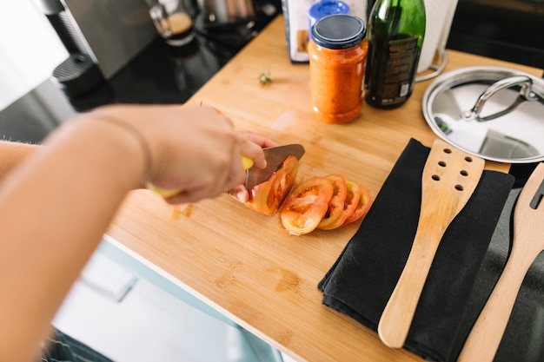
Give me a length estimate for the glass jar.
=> 13.7 centimetres
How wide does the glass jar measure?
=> 6.9 centimetres
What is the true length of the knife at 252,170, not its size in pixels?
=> 18.9 centimetres
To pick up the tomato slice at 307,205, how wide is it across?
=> 4.7 centimetres
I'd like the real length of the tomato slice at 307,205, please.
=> 7.4 centimetres
